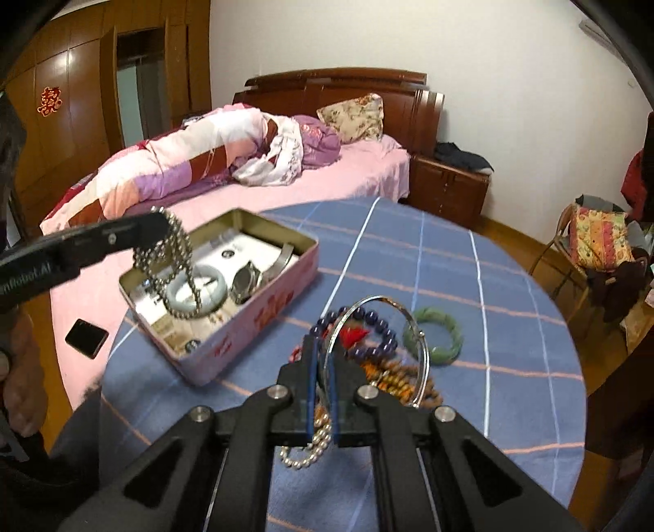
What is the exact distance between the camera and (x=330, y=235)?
1.204ft

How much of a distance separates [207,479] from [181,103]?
3.306 metres

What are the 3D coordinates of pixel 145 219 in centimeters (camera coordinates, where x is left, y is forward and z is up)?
(9.9, 11.6, 3.5)

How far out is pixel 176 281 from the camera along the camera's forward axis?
27.0 cm

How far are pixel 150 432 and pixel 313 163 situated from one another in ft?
3.820

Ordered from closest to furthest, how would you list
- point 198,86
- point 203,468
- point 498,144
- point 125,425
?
point 203,468 < point 125,425 < point 498,144 < point 198,86

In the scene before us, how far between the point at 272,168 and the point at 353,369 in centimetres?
96.8

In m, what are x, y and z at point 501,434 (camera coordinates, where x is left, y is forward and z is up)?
(-0.162, 0.146, -0.137)

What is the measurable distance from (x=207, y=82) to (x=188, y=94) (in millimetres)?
354

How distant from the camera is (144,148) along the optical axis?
74.6cm

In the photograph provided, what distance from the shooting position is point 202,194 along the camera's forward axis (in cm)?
88.2

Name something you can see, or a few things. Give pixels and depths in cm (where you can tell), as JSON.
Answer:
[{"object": "worktop", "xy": [491, 286], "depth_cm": 28.6}, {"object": "silver bangle", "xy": [411, 323]}, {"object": "pink tin", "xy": [262, 311], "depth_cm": 23.2}, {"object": "steel bead chain", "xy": [176, 262]}]

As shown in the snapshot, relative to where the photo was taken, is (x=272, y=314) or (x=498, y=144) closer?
(x=272, y=314)

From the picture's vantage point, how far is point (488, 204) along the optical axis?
1.590 meters

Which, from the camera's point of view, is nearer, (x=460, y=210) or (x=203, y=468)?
(x=203, y=468)

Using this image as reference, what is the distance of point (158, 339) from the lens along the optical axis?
174mm

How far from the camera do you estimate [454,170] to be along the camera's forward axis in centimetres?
129.1

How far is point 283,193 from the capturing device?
2.856 ft
